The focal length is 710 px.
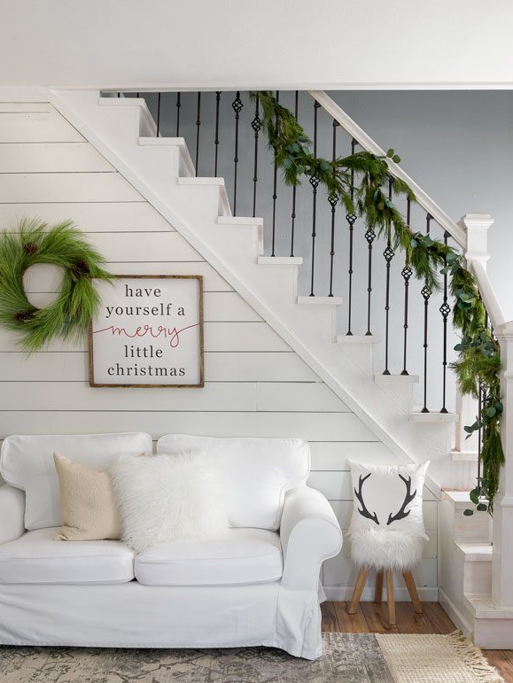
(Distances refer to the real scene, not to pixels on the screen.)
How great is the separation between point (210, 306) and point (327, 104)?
1.24 metres

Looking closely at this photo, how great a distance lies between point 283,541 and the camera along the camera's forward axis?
3.04 m

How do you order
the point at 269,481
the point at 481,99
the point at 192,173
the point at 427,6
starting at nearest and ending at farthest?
the point at 427,6 < the point at 269,481 < the point at 192,173 < the point at 481,99

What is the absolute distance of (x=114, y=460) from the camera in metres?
3.34

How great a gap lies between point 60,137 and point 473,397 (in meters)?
2.48

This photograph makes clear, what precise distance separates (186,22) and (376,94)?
7.92ft

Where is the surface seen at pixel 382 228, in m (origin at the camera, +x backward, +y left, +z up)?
(-3.67, -0.65, 0.58)

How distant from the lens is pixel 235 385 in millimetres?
3710

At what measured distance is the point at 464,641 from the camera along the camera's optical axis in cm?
308

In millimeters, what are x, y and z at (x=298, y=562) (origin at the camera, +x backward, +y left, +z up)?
(-2904, -171, -907)

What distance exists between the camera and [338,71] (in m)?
3.42

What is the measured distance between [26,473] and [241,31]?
2272 millimetres

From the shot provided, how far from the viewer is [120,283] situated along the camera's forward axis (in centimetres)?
369

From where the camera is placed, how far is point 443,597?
355 centimetres

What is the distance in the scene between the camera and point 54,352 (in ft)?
12.2

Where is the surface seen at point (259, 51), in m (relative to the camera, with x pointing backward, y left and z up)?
(-3.19, -0.01, 1.31)

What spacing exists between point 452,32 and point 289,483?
2144mm

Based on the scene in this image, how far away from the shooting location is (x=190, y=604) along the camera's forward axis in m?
2.90

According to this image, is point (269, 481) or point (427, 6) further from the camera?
point (269, 481)

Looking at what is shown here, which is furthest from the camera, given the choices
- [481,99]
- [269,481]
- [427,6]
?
[481,99]

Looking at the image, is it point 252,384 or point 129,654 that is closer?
point 129,654

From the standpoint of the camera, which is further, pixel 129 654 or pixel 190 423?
pixel 190 423

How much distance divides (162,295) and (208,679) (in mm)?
1851
